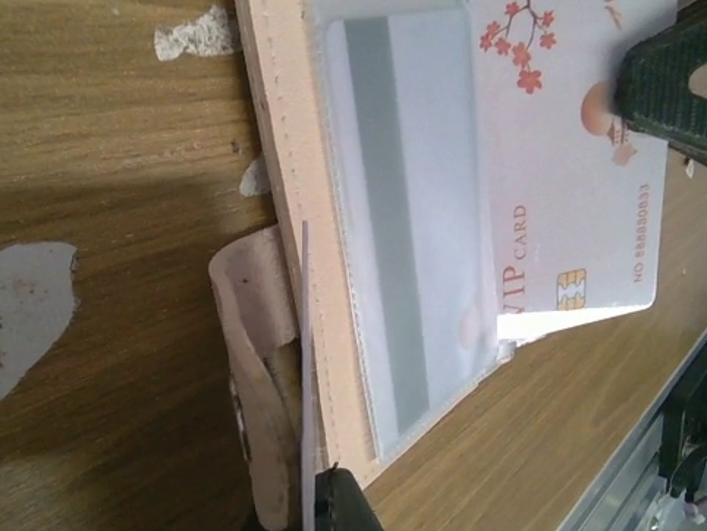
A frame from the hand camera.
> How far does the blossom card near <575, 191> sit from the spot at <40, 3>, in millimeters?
124mm
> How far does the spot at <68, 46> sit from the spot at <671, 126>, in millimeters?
133mm
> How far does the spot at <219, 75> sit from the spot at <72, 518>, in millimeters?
71mm
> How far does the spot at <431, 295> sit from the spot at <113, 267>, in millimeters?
73mm
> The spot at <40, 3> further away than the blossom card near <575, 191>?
no
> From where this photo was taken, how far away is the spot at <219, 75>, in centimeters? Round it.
9cm
